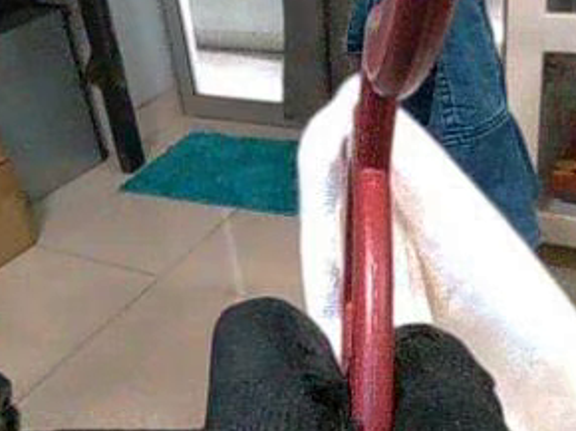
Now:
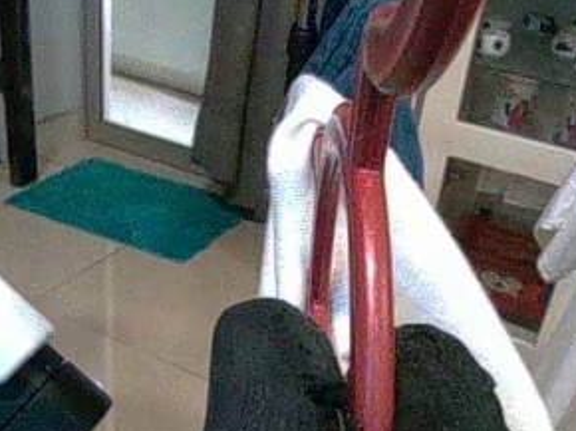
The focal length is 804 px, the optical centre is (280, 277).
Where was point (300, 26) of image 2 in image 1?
out of view
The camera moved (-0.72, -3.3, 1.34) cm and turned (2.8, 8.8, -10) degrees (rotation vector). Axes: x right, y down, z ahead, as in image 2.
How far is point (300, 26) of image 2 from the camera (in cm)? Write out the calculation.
Match in image 1: out of view, so can't triangulate
Depth by eye ≈ 78.6 cm
